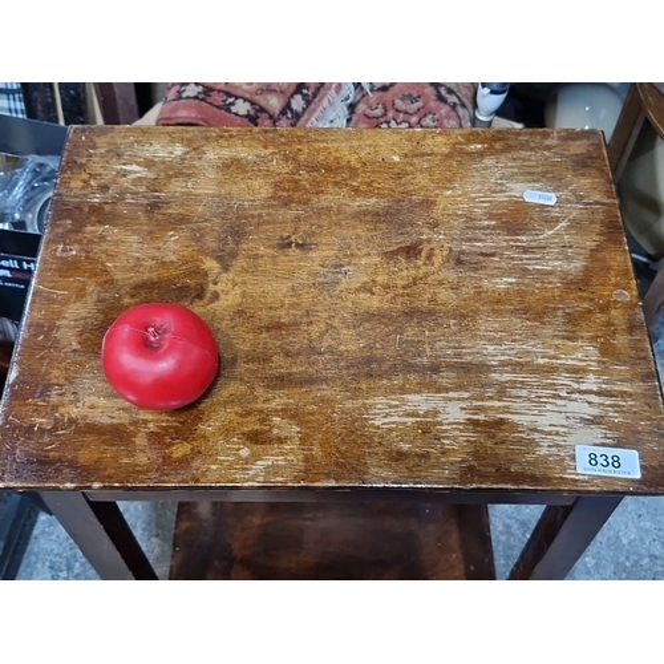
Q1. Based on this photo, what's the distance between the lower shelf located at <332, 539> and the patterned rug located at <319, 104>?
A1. Roughly 0.490 meters in a straight line.

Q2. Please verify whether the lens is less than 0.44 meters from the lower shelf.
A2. no

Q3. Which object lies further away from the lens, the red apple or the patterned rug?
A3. The patterned rug.

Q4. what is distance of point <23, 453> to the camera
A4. Point <23, 453> sits about 0.815 meters away.

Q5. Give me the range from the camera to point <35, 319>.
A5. The camera is 0.871 meters from point <35, 319>.

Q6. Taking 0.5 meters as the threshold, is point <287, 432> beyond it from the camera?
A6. yes

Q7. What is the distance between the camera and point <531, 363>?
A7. Point <531, 363> sits about 0.855 meters away.

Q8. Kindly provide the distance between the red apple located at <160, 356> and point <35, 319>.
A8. About 0.137 meters.

